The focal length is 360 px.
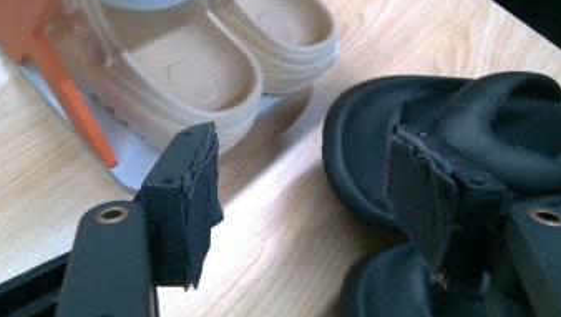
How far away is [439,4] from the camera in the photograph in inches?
18.33

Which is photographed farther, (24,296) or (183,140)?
(183,140)

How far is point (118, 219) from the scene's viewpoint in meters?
0.068

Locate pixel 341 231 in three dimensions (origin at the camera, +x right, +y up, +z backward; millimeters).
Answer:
(45, -54, -273)

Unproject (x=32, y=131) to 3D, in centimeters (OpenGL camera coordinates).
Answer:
(-17.2, 1.8, -24.1)

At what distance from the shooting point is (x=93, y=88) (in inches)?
9.48

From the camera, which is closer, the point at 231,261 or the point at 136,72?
the point at 136,72

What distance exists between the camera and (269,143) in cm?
29.1

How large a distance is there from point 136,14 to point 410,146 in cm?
21.9

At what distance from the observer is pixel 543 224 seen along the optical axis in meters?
0.067

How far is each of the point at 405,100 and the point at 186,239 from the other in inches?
9.35

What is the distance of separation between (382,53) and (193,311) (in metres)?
0.309

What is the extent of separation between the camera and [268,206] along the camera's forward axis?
0.265 m

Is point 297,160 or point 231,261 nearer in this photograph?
point 231,261

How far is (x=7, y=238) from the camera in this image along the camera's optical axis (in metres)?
0.208

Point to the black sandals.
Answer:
(488, 121)

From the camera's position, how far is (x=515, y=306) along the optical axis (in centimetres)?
6.8

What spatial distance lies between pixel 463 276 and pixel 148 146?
21.6 cm
